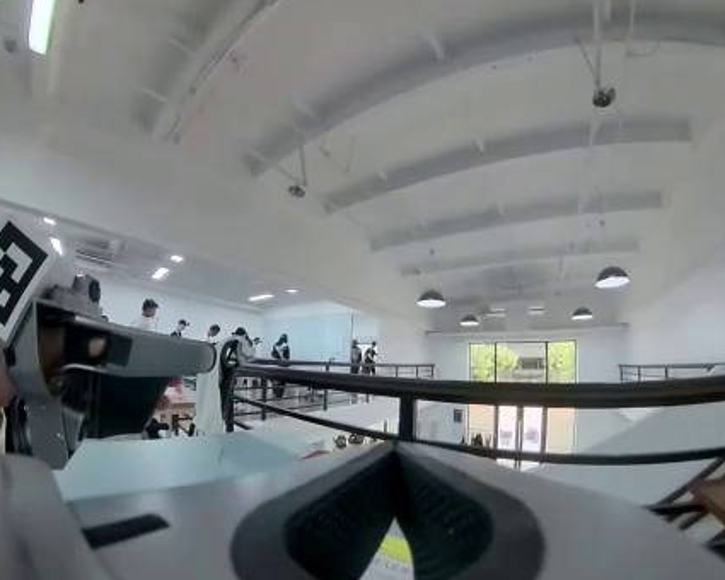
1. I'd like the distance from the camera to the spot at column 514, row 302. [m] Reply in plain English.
Approximately 6.02 metres.
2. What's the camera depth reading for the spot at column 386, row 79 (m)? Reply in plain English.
2.37 metres or so.
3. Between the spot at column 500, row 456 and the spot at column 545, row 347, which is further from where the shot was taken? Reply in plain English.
It would be the spot at column 545, row 347.
